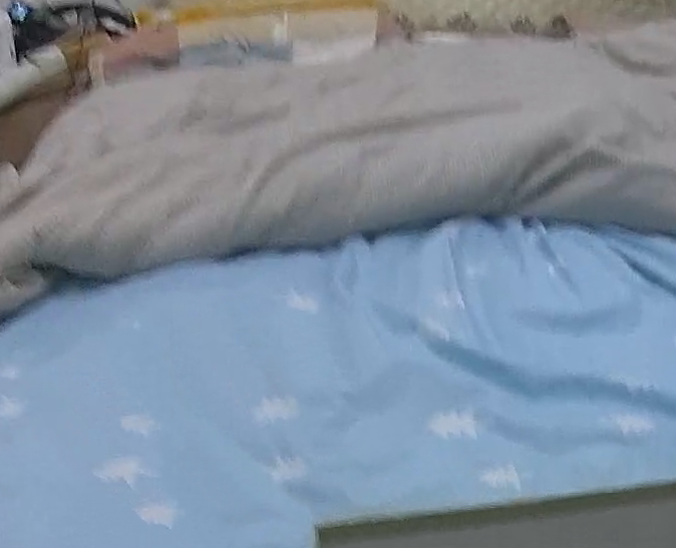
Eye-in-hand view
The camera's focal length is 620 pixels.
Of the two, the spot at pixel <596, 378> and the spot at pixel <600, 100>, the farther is the spot at pixel <600, 100>.
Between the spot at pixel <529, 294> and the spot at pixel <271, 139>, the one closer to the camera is the spot at pixel <529, 294>.
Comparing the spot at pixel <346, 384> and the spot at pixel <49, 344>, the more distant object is the spot at pixel <49, 344>.
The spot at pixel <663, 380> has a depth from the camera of 0.444 meters.
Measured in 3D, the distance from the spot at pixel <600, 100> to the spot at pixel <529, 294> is 0.322 meters.
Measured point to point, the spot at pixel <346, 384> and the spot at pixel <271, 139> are 0.382 meters apart.
